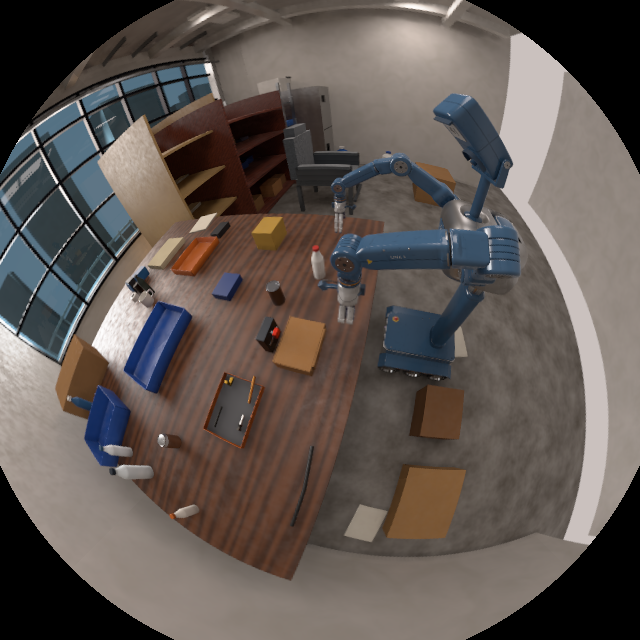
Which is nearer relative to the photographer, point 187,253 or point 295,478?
point 295,478

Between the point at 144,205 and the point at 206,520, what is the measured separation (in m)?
3.048

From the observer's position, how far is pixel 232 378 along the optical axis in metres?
0.851

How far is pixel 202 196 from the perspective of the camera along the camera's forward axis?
2437mm

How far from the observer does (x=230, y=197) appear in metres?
2.397

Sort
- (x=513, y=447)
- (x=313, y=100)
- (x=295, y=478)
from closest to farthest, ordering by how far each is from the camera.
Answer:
(x=295, y=478) < (x=513, y=447) < (x=313, y=100)

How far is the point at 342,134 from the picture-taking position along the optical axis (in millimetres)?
3300

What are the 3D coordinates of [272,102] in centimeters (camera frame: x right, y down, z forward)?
(-75.9, -347.5, 203.5)

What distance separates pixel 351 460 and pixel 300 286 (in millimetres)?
1237

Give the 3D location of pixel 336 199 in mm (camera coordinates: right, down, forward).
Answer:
(82, -601, 937)

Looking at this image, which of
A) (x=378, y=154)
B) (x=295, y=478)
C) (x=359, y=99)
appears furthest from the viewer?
(x=378, y=154)

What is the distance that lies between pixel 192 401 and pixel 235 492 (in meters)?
0.462

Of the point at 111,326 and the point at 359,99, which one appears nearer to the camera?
the point at 111,326

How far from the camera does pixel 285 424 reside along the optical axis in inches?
29.73

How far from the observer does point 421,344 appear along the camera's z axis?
54.52 inches

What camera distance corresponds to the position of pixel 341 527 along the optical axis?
99.7cm

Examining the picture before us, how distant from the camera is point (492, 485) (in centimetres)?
92.8

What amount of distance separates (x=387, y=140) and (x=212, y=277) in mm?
4509

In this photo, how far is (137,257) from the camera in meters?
2.591

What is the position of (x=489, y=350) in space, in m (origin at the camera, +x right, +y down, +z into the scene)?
(1.592, 0.287, 1.530)

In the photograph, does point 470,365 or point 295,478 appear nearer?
point 295,478

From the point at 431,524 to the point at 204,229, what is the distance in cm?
288.4

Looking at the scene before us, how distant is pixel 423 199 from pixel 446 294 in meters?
1.922
